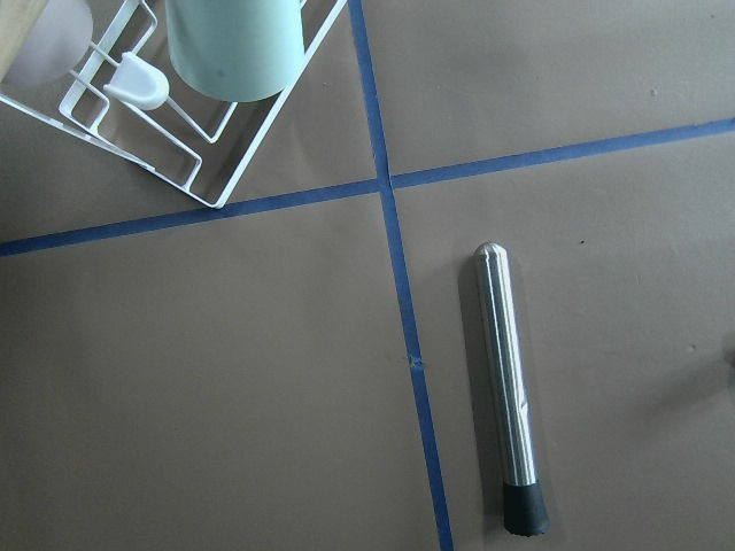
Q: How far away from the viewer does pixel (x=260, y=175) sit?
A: 387 millimetres
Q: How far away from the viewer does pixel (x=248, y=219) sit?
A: 387 millimetres
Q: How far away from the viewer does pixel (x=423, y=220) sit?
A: 389 millimetres
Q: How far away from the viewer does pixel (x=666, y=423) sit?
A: 396 millimetres
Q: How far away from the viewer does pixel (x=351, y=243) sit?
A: 389 millimetres
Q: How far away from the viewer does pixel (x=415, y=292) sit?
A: 390 millimetres
